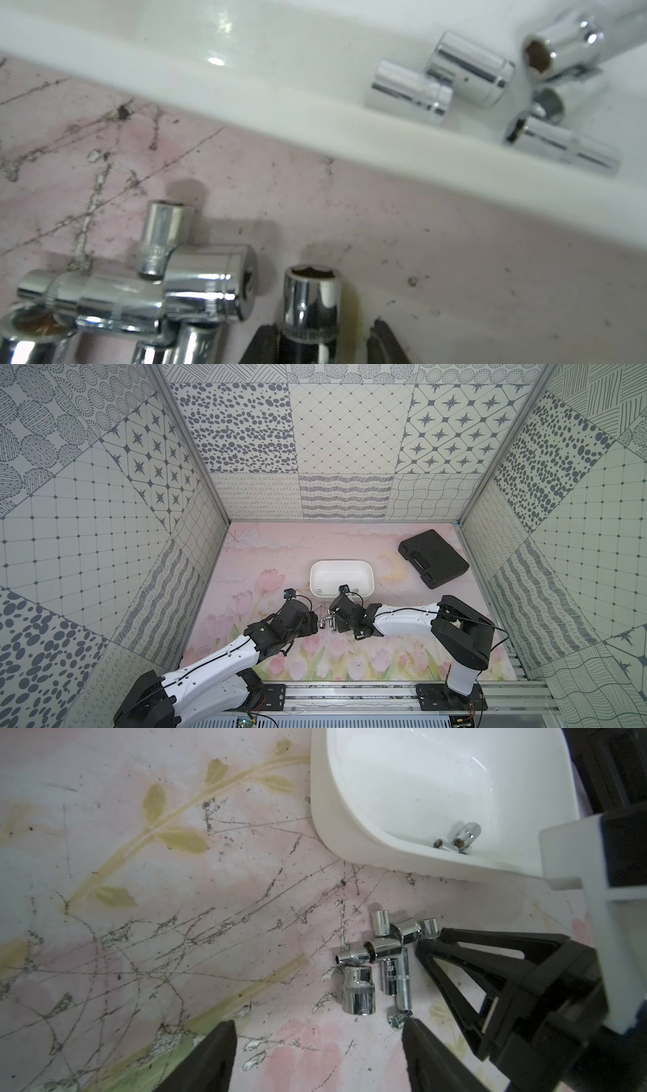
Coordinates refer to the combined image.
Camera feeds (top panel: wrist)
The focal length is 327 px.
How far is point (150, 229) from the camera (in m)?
0.097
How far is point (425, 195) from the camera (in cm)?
10.3
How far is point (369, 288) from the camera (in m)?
0.102
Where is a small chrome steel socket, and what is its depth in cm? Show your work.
Position in the image: (310, 304)
Endpoints: (276, 324), (339, 329)
Span in pixels = sqrt((339 - 276)^2 + (329 - 324)^2) = 63 px
True span: about 1.8 cm
Distance = focal length * true span / span in pixels = 327 * 1.8 / 63 = 9.3 cm
